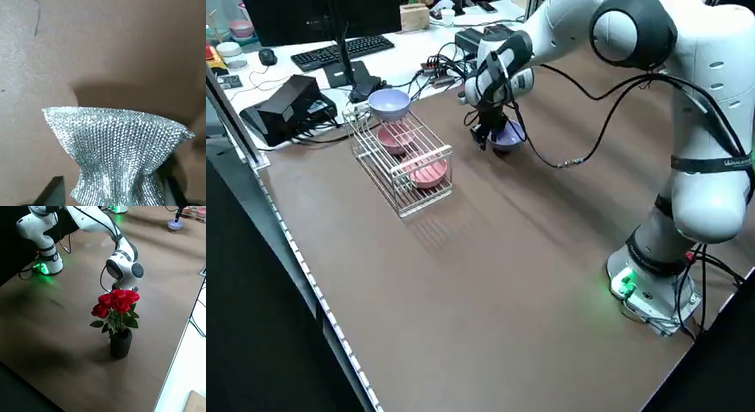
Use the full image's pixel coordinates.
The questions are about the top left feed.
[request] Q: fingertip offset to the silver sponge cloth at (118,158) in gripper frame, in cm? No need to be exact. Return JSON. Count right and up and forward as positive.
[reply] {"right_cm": 0, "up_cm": 2, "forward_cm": -1}
